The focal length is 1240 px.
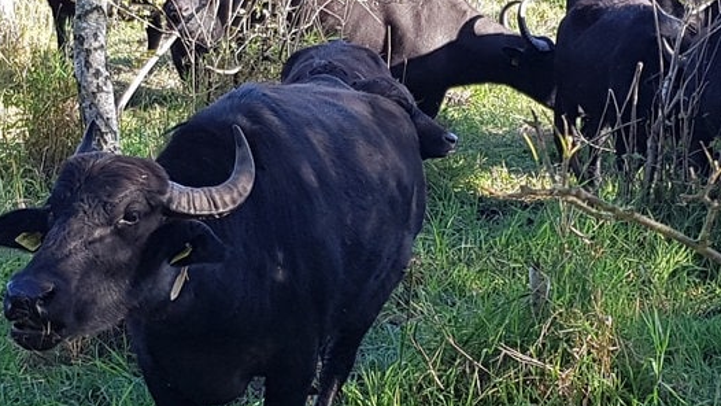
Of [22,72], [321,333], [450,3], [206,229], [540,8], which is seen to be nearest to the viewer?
[206,229]

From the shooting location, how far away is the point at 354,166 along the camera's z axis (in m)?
4.95

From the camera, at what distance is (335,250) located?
4.56 metres

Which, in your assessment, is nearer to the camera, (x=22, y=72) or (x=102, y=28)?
(x=102, y=28)

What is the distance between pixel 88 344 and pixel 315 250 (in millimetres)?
1719

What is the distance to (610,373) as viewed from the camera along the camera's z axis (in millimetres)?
4741

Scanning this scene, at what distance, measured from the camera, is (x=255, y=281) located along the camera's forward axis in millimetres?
4127

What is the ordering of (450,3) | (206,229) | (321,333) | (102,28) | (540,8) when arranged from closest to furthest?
(206,229), (321,333), (102,28), (450,3), (540,8)

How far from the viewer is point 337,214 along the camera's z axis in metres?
4.68

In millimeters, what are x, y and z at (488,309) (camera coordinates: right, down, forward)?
(512, 424, 4918)

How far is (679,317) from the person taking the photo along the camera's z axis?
5642 millimetres

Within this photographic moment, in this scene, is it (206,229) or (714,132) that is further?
(714,132)

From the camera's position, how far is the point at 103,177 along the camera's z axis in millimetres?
3686

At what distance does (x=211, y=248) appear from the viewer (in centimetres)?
374

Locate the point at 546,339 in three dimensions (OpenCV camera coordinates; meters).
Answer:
(0.72, 0.53, 4.80)

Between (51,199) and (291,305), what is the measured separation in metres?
0.93

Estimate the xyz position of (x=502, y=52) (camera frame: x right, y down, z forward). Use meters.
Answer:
(1.13, -1.20, 9.78)

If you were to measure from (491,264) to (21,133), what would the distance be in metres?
3.21

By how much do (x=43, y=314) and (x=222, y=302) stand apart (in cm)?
71

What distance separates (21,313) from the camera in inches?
136

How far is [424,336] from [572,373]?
2.84 ft

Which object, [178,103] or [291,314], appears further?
[178,103]

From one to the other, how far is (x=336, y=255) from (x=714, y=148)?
330cm
